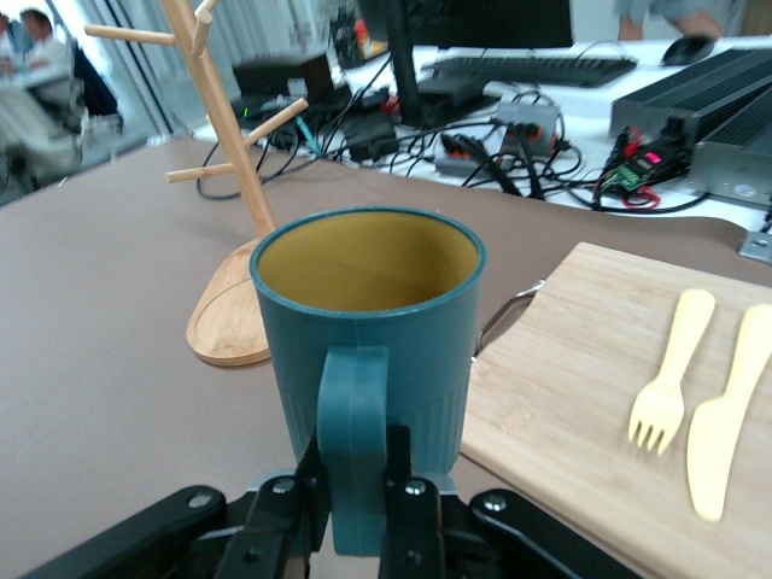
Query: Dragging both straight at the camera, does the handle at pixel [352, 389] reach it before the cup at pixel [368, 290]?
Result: yes
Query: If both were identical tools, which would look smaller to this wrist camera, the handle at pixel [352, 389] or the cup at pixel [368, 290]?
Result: the cup
